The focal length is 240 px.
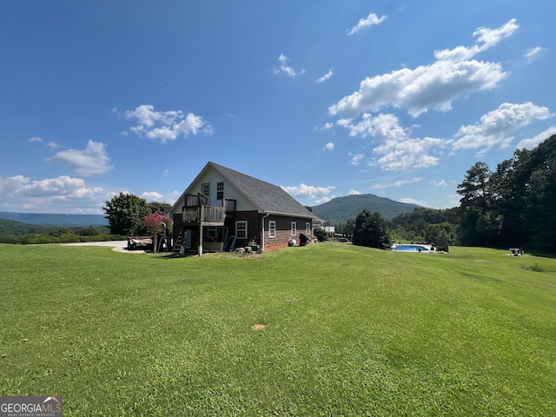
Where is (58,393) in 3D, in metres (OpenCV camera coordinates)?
(-2.72, 2.29, 2.97)

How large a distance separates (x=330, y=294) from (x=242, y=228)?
473 inches

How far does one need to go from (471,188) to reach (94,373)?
57969 millimetres

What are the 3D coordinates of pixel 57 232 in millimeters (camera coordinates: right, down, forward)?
(-33322, 3615, 36250)

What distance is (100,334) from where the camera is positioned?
14.4 ft

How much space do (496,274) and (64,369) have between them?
18.0 meters

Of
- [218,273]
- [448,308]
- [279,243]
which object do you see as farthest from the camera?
[279,243]

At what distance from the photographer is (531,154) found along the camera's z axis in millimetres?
38969

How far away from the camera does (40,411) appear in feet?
9.11

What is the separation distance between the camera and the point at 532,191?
108 feet

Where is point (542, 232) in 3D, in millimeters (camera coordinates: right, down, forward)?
(34799, 3143, 31516)

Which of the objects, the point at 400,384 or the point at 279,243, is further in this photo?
the point at 279,243

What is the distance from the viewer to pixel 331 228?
55.1 m

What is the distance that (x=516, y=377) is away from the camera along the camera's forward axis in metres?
3.69

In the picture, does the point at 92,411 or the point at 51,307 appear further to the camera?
the point at 51,307

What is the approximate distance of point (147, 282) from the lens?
795 cm

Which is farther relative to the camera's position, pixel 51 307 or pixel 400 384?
pixel 51 307

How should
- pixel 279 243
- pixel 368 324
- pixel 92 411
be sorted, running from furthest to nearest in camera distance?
pixel 279 243 > pixel 368 324 > pixel 92 411

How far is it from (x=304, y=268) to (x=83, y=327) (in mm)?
8665

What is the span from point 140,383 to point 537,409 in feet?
16.9

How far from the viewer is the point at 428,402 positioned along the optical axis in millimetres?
3041

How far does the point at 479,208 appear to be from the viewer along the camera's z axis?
41969 mm

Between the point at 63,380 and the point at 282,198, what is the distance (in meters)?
23.0
